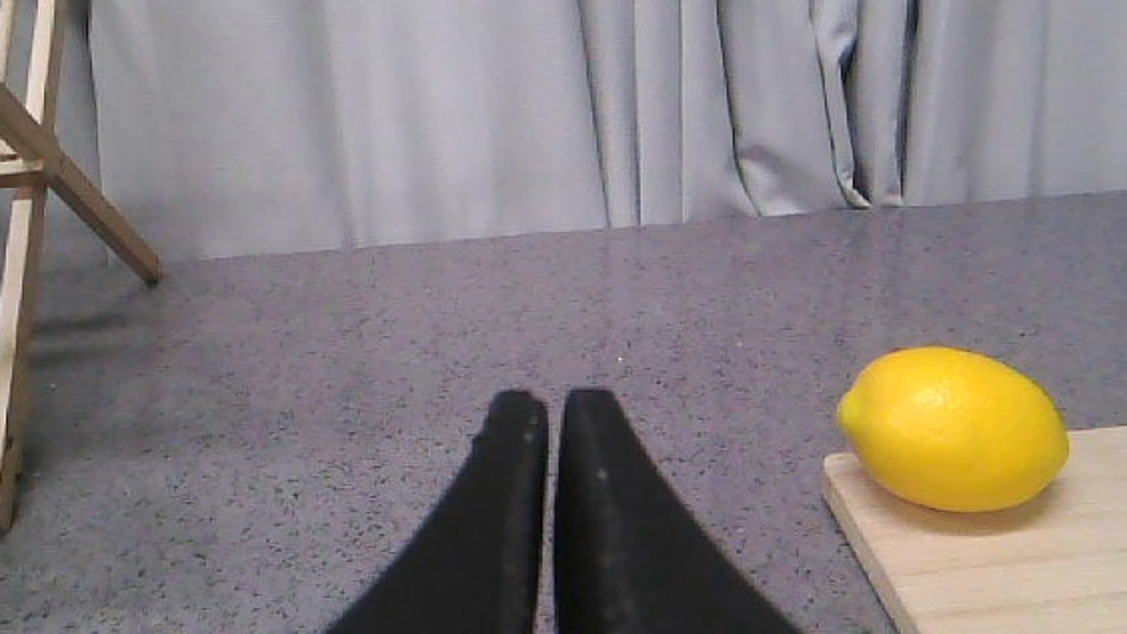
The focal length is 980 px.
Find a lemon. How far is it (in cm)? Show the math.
Location: (957, 431)
Endpoints: (917, 502), (988, 359)
Size in the image = √((988 − 917)² + (502 − 359)²) = 160 px
True size ≈ 6.3 cm
Distance from the camera = focal length × true size / size in the image = 980 × 6.3 / 160 = 38.6 cm
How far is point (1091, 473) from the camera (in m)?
0.429
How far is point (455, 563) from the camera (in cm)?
7.8
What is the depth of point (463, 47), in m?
0.709
